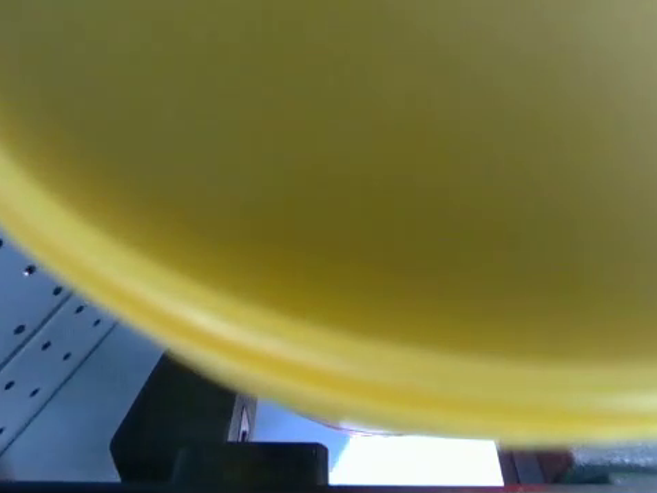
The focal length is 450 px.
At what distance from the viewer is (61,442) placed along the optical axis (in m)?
0.255

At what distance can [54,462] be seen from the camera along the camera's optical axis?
0.821 feet

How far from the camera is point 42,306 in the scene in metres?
0.227

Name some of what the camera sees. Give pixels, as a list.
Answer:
- chip can (368, 163)

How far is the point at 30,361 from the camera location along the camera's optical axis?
0.237 meters

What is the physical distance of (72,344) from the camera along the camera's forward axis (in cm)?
26.0

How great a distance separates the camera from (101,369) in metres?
0.274

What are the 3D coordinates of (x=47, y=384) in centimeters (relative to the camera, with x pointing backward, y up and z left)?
(-25.8, -8.0, 16.2)

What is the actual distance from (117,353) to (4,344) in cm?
7.0

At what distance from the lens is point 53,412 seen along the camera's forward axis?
0.263 meters

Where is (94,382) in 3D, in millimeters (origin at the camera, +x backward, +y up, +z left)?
(-271, -82, 141)

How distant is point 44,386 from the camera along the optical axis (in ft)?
0.840

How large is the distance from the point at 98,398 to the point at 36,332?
6.0cm
